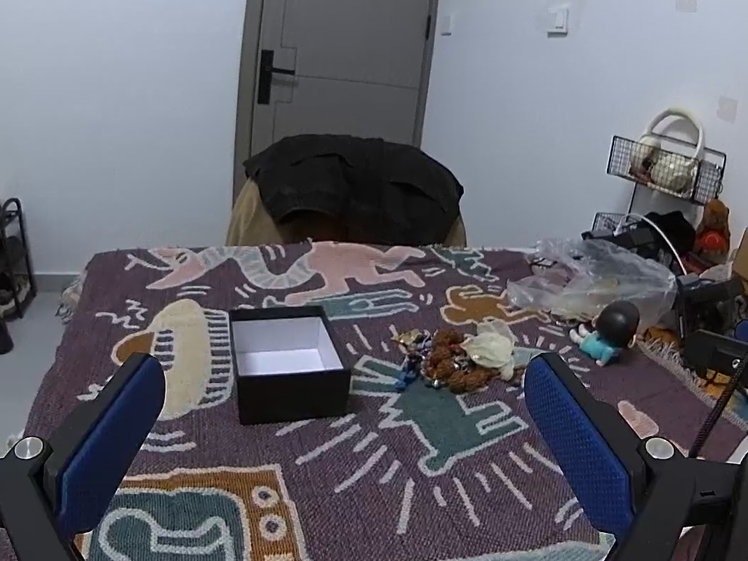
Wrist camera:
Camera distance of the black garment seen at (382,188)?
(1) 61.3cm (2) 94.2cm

2

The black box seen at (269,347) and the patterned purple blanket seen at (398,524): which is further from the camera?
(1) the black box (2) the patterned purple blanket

1

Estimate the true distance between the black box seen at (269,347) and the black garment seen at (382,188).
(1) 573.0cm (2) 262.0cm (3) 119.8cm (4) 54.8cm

4

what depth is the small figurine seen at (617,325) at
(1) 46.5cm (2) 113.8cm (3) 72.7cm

1

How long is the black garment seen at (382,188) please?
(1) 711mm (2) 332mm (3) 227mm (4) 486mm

4

